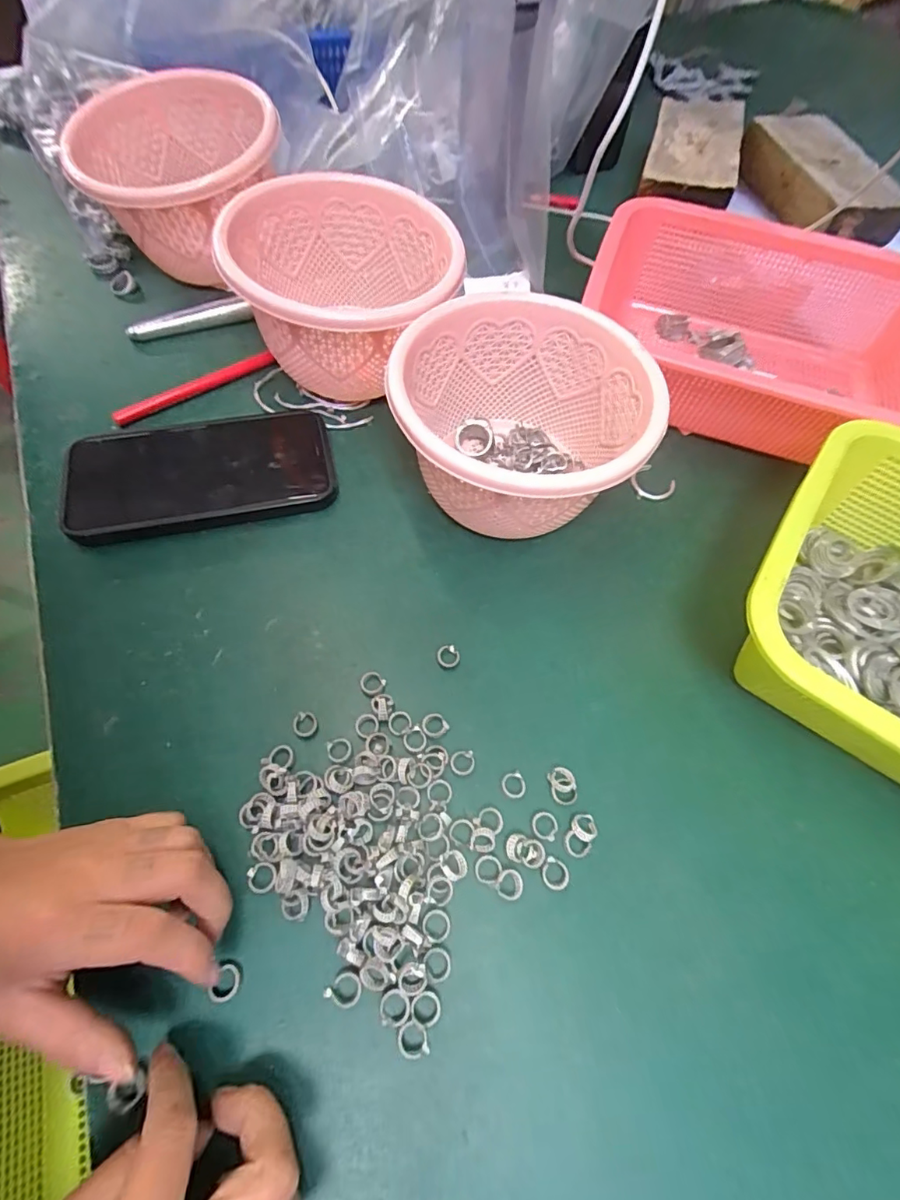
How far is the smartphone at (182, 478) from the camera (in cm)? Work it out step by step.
Opposite edges: (61, 499), (333, 457)
Actual size across the line of sight: about 17.6 cm
Apparent size = sqrt((333 - 61)^2 + (499 - 457)^2) = 275 px
Focal length: about 510 px
Depth = focal length * actual size / apparent size = 510 * 17.6 / 275 = 32.6 cm
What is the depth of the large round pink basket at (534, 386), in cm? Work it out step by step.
Opposite edges: (388, 405), (670, 405)
Actual size across the line of sight: about 17.4 cm
Apparent size = 670 - 388 = 282 px
Depth = focal length * actual size / apparent size = 510 * 17.4 / 282 = 31.5 cm
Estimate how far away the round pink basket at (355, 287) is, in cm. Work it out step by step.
Opposite edges: (215, 268), (466, 268)
Actual size across the line of sight: about 17.2 cm
Apparent size = 466 - 215 = 251 px
Depth = focal length * actual size / apparent size = 510 * 17.2 / 251 = 34.9 cm
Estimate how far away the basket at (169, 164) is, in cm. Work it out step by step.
Opposite edges: (59, 140), (279, 140)
Actual size across the line of sight: about 17.1 cm
Apparent size = 279 - 59 = 220 px
Depth = focal length * actual size / apparent size = 510 * 17.1 / 220 = 39.6 cm
